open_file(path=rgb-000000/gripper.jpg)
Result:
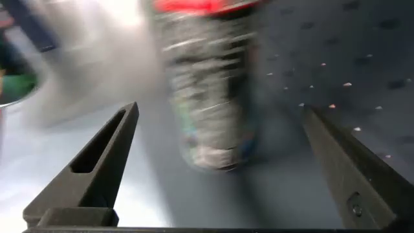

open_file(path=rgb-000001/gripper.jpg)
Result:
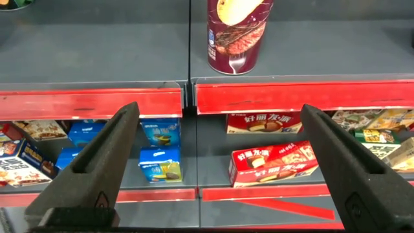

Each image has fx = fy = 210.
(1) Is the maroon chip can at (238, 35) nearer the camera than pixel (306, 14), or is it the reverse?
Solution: maroon chip can at (238, 35)
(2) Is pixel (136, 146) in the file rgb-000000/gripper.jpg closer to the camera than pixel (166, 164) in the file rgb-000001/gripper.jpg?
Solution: Yes
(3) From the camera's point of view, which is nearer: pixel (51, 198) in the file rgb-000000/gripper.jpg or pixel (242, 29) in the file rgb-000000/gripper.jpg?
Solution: pixel (51, 198) in the file rgb-000000/gripper.jpg
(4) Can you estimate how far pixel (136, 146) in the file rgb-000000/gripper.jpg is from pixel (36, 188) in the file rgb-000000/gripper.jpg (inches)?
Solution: 4
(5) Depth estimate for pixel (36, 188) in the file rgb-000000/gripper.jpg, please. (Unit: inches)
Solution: 8
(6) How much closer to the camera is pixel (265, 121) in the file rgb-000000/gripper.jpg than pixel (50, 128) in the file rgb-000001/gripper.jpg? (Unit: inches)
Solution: 14
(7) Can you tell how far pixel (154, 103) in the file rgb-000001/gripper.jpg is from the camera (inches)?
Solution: 11
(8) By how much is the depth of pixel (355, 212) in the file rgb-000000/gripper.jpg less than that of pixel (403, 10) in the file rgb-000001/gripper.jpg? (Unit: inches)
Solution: 10
